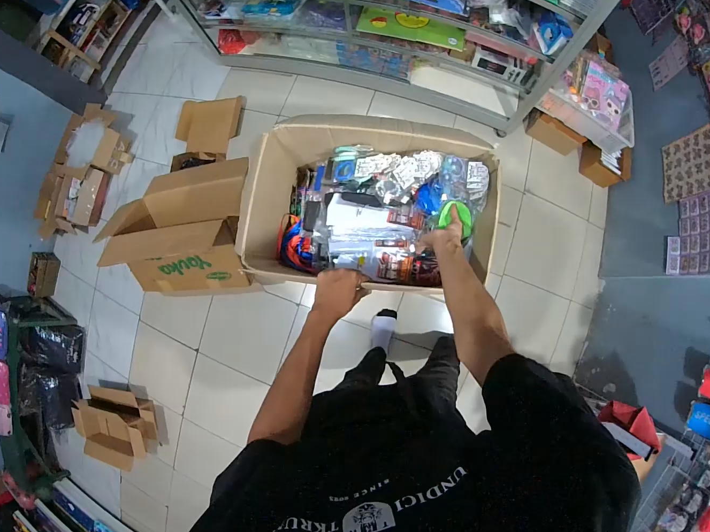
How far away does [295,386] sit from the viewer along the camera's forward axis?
1.390ft

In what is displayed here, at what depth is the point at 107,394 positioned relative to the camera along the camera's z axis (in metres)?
1.324

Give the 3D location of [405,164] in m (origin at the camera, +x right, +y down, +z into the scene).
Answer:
(0.110, -0.216, 0.680)

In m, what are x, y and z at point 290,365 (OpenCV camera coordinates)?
(-0.092, 0.144, 0.454)

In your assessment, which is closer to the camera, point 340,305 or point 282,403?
point 282,403

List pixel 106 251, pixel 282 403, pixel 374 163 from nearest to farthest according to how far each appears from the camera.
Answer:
1. pixel 282 403
2. pixel 374 163
3. pixel 106 251

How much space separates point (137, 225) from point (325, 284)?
2.547 ft

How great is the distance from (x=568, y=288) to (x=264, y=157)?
1.424 m

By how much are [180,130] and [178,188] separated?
587 mm

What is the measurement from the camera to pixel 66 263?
55.13 inches

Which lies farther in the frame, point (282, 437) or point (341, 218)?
point (341, 218)

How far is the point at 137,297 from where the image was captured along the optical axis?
1408 millimetres

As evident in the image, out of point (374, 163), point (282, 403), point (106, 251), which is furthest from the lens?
point (106, 251)

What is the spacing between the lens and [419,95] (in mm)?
1272

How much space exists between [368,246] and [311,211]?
172 millimetres

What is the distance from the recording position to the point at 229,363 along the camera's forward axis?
140.3cm

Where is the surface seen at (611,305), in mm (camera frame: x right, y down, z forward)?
(1193, 187, 1178)

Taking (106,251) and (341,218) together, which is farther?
(106,251)

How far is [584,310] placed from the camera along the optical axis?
132.5 centimetres

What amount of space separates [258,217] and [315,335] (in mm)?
283

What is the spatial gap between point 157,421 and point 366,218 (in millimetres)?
1514

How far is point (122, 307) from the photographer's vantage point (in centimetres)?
140.7

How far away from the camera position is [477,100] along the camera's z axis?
119.9 cm
